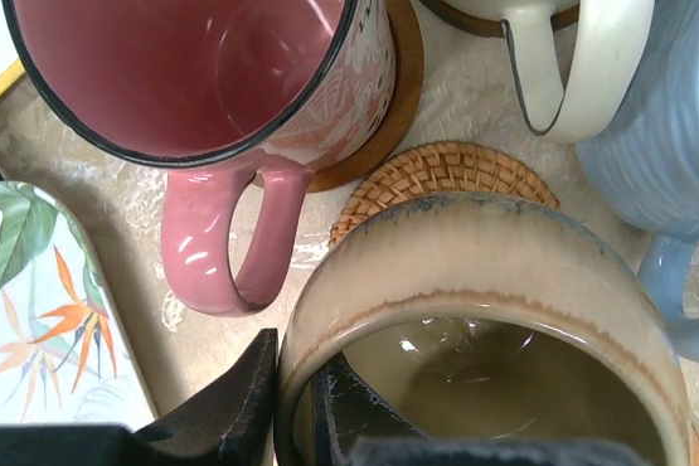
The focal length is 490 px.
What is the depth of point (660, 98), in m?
0.133
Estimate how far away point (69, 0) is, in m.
0.123
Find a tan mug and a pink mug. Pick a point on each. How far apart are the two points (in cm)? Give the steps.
Tan mug: at (485, 314), depth: about 9.1 cm
Pink mug: at (222, 68), depth: about 21.6 cm
Offset in the image plane: about 12.0 cm
Depth offset = 21.6 - 9.1 = 12.5 cm
Total distance = sqrt(offset in the image plane^2 + depth offset^2) = sqrt(12.0^2 + 12.5^2) = 17.3 cm
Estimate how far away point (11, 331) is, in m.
0.271
